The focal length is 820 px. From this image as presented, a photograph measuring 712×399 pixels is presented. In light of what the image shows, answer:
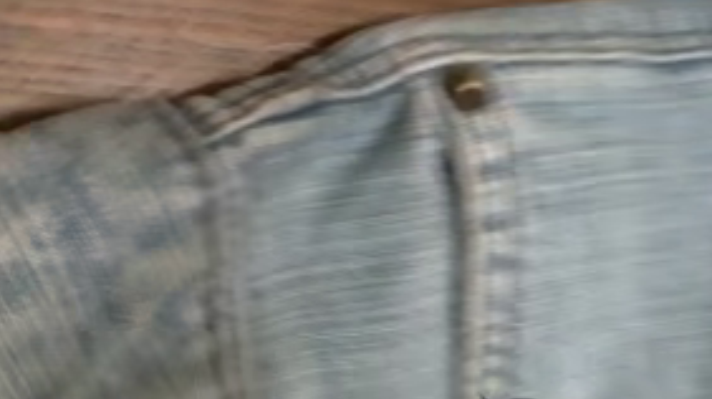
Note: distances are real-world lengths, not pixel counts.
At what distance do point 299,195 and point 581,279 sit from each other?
2.56 inches

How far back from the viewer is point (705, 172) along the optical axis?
0.627 ft

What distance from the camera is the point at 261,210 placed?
0.139m

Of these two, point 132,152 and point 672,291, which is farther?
point 672,291

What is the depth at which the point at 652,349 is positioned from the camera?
187 millimetres

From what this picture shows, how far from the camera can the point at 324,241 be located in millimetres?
145

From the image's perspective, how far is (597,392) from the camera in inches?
7.13

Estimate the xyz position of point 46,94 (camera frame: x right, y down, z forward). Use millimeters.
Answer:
(-50, -17, 127)

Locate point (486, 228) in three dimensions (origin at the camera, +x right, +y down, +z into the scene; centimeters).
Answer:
(2.3, 0.5, 15.9)

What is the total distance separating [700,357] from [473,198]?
0.072 metres

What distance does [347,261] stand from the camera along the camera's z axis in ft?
0.485

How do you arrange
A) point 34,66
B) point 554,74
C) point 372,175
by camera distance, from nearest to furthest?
point 34,66 → point 372,175 → point 554,74

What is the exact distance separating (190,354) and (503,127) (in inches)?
2.81

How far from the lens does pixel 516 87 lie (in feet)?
0.535

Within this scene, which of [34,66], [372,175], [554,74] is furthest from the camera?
[554,74]

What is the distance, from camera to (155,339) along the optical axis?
131 millimetres

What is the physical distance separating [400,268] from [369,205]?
13mm

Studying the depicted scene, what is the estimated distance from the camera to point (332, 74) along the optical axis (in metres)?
0.147

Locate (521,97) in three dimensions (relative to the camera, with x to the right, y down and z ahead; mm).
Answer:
(30, -20, 164)

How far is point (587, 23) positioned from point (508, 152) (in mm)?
37

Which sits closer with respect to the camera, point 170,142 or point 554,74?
point 170,142

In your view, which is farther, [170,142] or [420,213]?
[420,213]

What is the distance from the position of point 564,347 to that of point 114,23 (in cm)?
10.8
